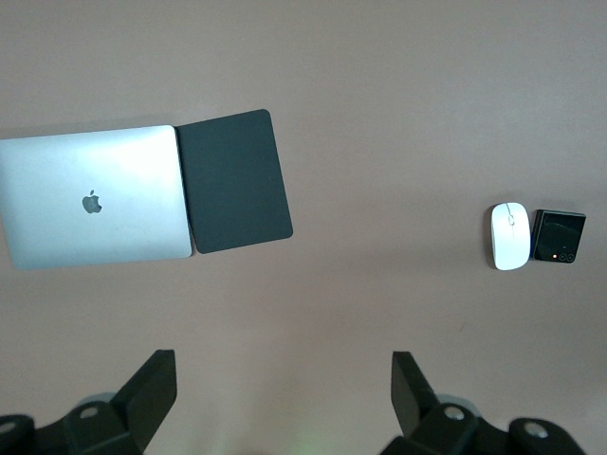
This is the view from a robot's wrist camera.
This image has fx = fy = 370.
What's the range from the camera to the spot at pixel (x=233, y=253) (millimetres)?
Answer: 611mm
What's the range from the camera to the spot at pixel (x=135, y=388) (millimetres)?
Answer: 118mm
What's the range from the camera to the spot at pixel (x=475, y=372) (millimetres)?
Answer: 653mm
What's the range from the camera to the spot at pixel (x=460, y=440) (millimetres)?
Answer: 93mm
What's the range from the camera to the spot at pixel (x=236, y=166) (millimetres)?
Answer: 582mm
What's the range from the camera to the spot at pixel (x=350, y=249) (millimetres)?
Answer: 612mm
